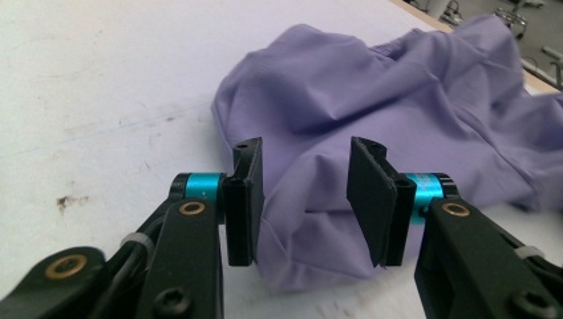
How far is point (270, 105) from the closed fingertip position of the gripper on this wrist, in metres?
0.071

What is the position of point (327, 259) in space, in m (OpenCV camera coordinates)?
(0.019, 0.043, 0.123)

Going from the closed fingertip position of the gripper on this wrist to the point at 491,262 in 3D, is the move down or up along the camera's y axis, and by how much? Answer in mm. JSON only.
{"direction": "down", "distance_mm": 18}

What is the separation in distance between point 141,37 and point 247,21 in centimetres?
11.2

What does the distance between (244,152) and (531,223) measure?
8.65 inches

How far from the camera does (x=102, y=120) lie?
0.573ft

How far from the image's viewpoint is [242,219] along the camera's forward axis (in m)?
0.079

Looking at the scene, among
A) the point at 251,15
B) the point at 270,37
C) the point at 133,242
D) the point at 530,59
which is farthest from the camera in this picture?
the point at 530,59

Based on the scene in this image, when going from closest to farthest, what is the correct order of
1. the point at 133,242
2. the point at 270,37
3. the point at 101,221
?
the point at 133,242
the point at 101,221
the point at 270,37

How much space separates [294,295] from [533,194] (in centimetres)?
19.0

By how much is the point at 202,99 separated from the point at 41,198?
11.1 centimetres

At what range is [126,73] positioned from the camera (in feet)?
0.682

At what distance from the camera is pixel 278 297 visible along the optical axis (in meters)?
0.131

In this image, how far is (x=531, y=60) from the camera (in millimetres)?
2316

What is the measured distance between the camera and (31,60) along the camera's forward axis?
7.70 inches

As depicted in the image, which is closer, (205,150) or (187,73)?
(205,150)

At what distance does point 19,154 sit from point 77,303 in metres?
0.143

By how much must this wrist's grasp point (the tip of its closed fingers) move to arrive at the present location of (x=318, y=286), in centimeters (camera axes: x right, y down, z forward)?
(0.6, 5.5, 1.7)

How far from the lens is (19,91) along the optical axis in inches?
6.94

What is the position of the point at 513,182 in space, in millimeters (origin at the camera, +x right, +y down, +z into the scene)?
(161, 16, 199)

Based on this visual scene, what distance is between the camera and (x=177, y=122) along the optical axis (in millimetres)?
187

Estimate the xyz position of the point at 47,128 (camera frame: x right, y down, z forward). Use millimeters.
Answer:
(-134, -18, 163)

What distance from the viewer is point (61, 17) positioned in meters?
0.237

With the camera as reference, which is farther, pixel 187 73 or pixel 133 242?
pixel 187 73

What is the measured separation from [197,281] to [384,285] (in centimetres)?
12.3

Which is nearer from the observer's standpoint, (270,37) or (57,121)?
(57,121)

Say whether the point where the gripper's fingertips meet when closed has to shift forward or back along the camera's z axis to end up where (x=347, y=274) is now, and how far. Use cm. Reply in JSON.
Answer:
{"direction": "forward", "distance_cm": 2.3}
